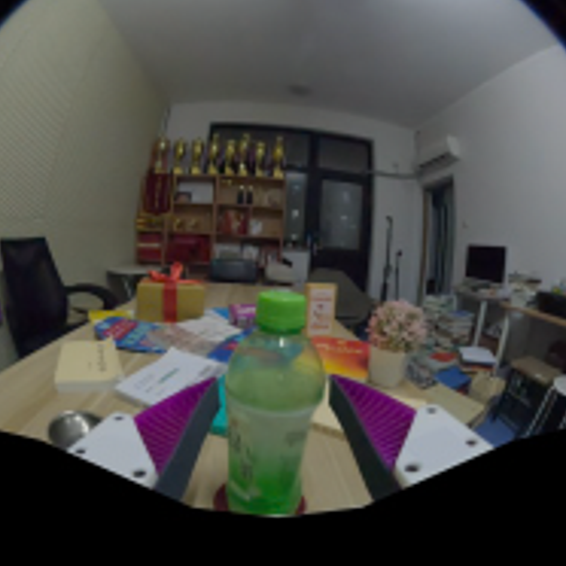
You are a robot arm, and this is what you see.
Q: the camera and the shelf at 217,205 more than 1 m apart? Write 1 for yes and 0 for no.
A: 1
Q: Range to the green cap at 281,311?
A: 0.13 m
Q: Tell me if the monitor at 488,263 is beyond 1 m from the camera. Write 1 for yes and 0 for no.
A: 1
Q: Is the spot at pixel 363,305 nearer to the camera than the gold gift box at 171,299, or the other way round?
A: the gold gift box at 171,299
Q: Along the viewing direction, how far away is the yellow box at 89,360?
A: 0.37 m
